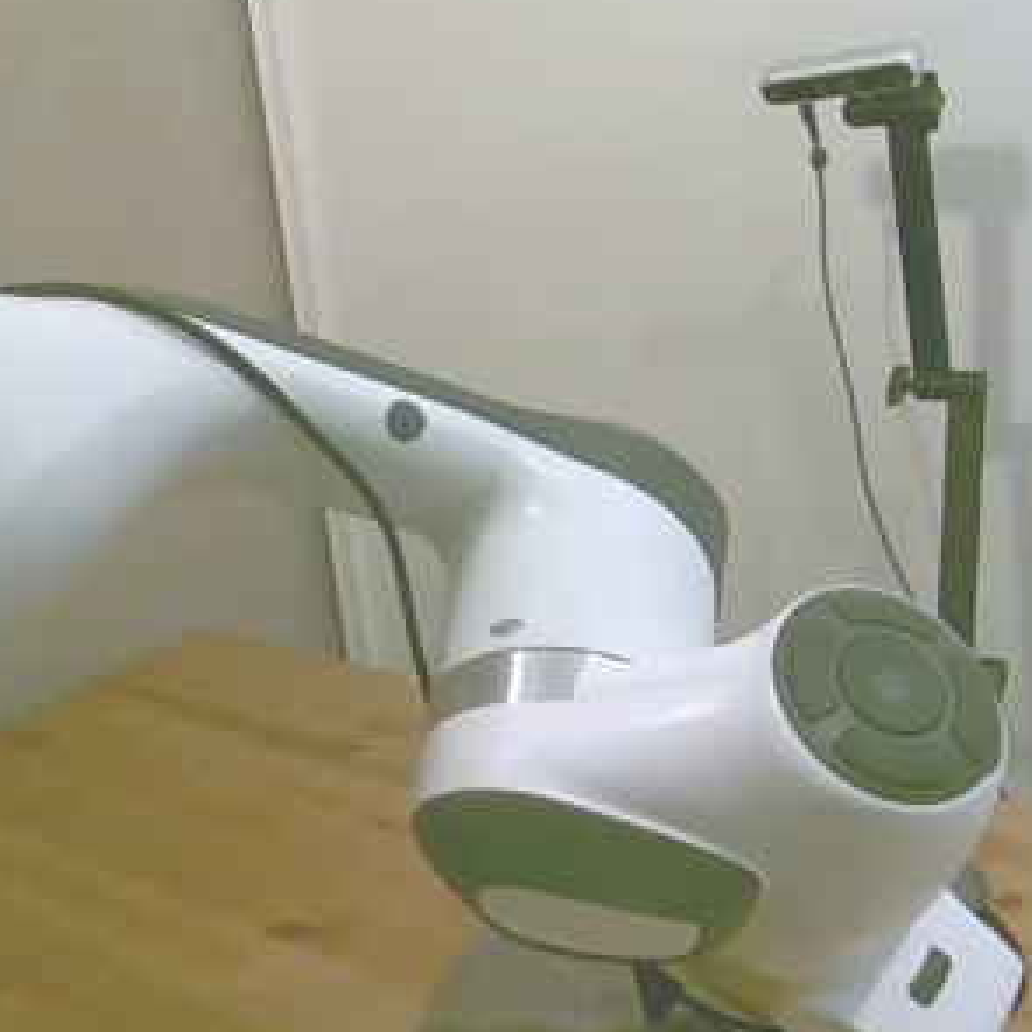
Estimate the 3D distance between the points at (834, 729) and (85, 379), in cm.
22.7
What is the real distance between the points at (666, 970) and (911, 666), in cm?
27.2
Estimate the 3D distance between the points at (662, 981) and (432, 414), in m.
0.310
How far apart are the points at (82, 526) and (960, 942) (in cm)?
34.3
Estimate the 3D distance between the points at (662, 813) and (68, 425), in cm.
20.2
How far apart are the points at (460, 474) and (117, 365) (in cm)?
13.1
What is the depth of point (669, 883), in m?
0.402
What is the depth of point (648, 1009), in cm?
65.1
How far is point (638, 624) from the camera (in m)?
0.439
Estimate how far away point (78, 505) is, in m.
0.369
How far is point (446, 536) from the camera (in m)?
0.495
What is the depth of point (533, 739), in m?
0.412
